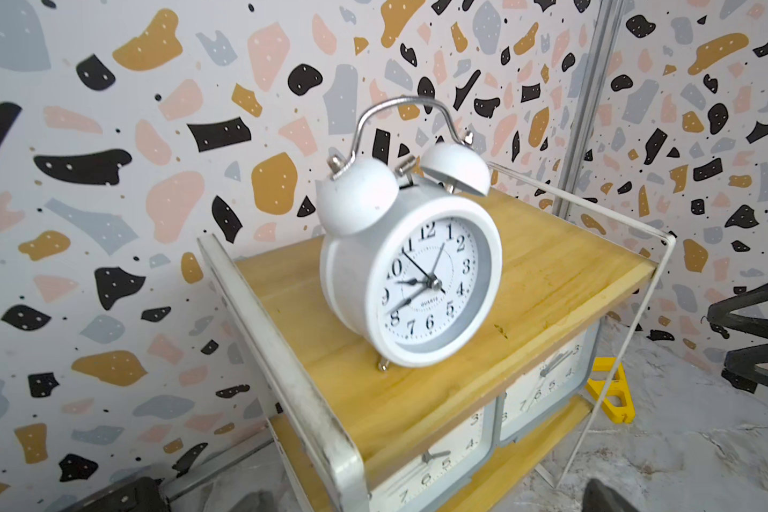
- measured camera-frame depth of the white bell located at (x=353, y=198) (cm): 13.7
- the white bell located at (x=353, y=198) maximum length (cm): 3.4
